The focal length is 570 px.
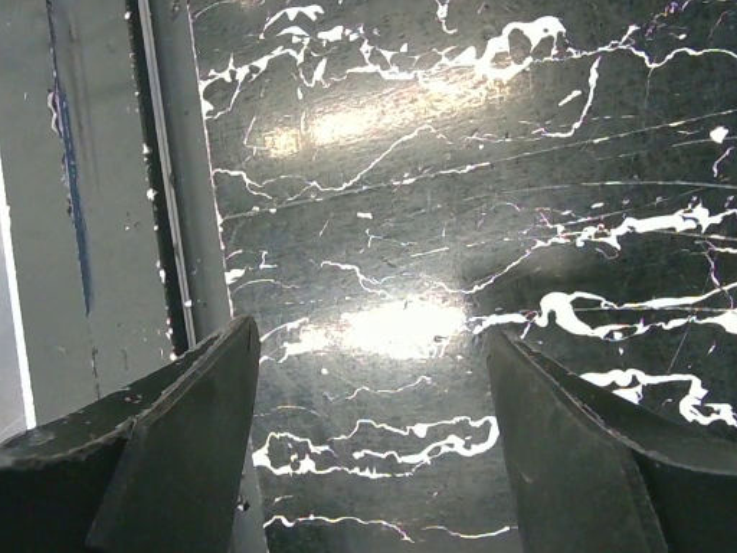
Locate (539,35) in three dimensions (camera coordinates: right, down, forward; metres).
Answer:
(0.081, -0.114, 0.263)

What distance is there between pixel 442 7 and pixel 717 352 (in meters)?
0.206

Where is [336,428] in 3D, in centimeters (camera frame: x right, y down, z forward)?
(-1.7, 8.1, 30.4)

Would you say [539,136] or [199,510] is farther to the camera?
[539,136]

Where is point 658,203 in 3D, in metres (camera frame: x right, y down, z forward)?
(0.129, -0.032, 0.247)

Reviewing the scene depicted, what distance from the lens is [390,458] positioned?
0.293 meters

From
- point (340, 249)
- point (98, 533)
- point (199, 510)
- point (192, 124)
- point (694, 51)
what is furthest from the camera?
point (192, 124)

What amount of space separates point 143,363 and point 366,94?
208 millimetres

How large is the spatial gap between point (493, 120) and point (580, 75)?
0.144ft

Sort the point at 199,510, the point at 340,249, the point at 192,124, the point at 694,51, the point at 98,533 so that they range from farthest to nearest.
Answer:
the point at 192,124 > the point at 340,249 > the point at 694,51 > the point at 199,510 > the point at 98,533

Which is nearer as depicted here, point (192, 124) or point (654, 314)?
point (654, 314)

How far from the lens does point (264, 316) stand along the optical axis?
0.318 metres

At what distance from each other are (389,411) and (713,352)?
15.2 centimetres

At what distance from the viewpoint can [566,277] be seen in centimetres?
26.1

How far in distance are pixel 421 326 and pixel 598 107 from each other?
13.3 centimetres

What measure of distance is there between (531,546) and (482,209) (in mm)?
184

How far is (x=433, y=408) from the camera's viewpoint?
0.933 feet

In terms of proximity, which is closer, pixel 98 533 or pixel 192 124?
pixel 98 533

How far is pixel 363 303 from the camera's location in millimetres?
297

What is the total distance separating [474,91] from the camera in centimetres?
27.4

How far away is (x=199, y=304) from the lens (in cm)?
33.7

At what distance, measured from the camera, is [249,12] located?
1.041ft

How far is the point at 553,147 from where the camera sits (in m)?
0.262
